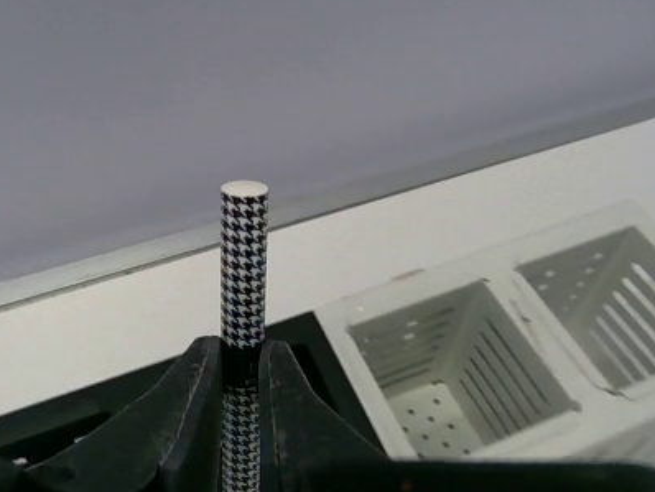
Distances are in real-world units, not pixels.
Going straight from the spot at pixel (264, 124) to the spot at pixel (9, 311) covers 9.1 inches.
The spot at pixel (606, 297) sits 14.8 inches from the camera.
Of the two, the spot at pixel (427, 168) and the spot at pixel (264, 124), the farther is the spot at pixel (427, 168).
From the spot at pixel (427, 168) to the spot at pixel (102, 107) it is 11.3 inches.
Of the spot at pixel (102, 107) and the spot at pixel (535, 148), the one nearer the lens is the spot at pixel (102, 107).
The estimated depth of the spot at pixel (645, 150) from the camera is 23.0 inches.
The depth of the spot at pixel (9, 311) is 17.6 inches.
